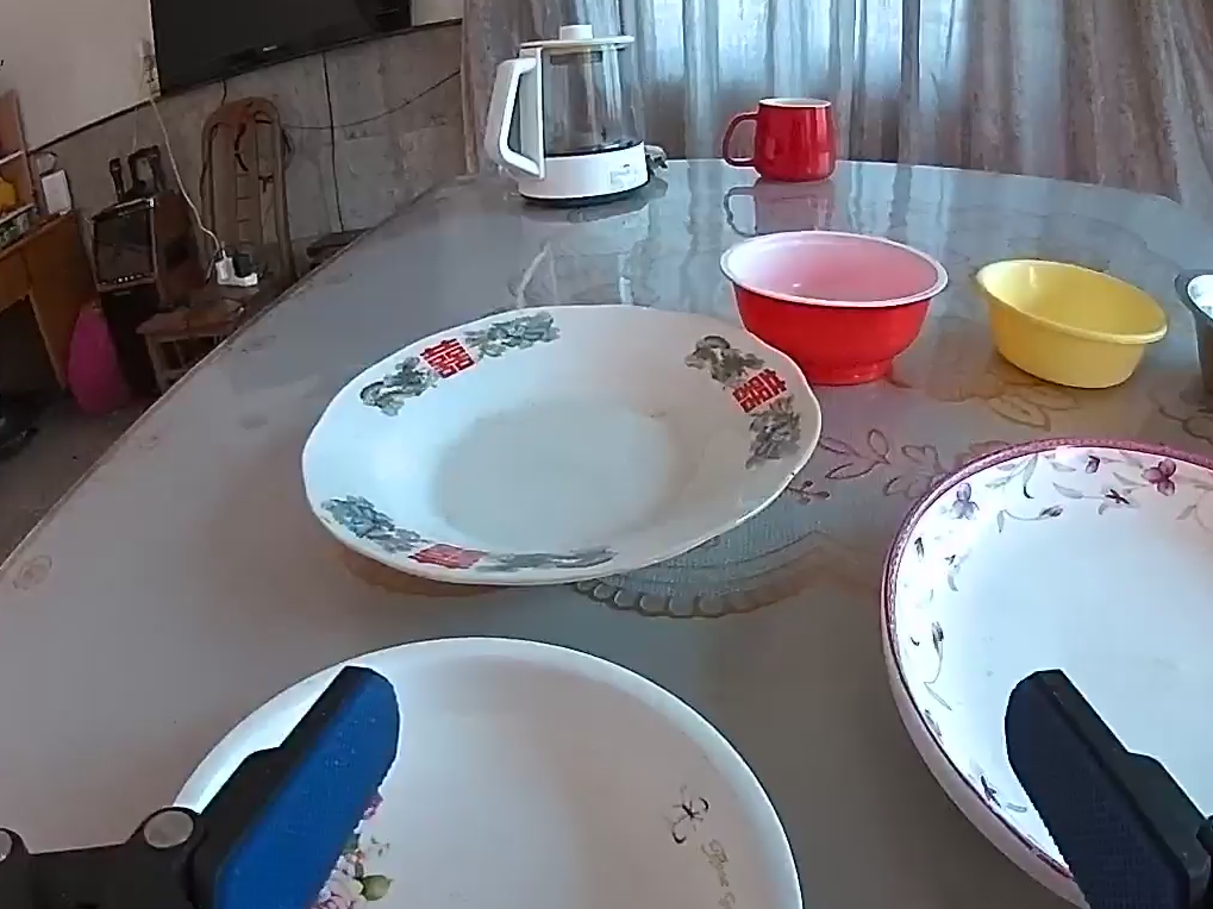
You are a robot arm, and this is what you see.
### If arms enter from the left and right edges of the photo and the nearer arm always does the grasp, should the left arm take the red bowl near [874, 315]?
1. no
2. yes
1

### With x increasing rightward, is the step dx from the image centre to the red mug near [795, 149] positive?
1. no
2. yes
2

